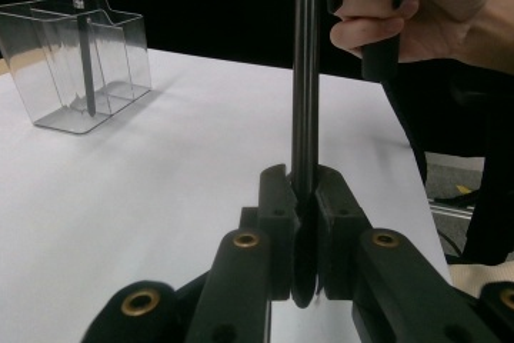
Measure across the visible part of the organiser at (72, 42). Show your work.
Real size ≈ 13.1 cm
Opposite edges: (11, 72), (147, 55)
Apparent size = √((147 - 11)² + (72 - 55)²) = 137 px
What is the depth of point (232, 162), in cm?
28.0
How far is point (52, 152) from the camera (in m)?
0.27
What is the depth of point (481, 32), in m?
0.26
